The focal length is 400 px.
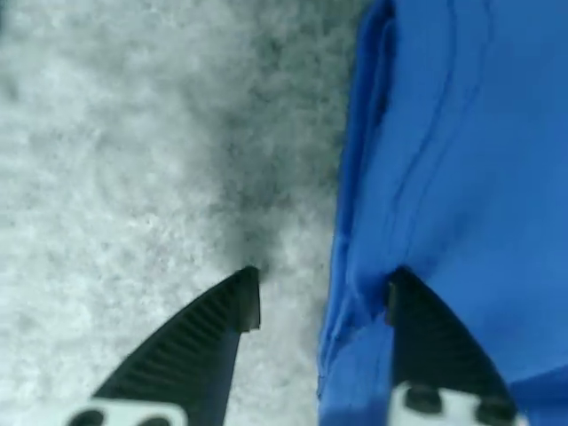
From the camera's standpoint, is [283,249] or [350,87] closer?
[350,87]

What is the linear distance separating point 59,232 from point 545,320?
144 millimetres

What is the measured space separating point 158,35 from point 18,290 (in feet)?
0.29

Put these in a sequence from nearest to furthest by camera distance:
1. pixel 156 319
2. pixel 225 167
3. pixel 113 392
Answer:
pixel 113 392 → pixel 225 167 → pixel 156 319

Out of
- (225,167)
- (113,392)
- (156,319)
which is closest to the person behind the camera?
(113,392)

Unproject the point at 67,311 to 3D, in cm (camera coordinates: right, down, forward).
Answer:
(-6.8, 3.0, 12.6)

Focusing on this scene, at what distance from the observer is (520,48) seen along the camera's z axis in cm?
8.6

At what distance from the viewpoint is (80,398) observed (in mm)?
151

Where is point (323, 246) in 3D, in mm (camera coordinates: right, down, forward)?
(12, 10, 118)

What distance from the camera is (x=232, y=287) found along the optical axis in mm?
111

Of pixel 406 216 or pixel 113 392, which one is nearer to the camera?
pixel 113 392

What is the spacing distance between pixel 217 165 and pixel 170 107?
0.058 ft

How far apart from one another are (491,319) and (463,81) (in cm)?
7.4

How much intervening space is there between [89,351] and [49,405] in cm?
3.8

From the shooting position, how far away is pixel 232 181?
0.10 meters

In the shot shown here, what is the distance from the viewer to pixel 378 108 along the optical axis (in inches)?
3.65

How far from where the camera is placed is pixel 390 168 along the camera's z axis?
98mm

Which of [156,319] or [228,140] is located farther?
[156,319]

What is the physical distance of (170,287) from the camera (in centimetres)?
12.3

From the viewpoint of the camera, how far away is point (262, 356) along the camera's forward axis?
0.14 metres

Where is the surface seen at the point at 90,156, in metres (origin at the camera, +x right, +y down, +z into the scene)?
(-0.047, -0.014, 0.099)

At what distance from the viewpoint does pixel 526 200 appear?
0.10 metres

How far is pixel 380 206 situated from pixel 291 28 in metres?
0.05
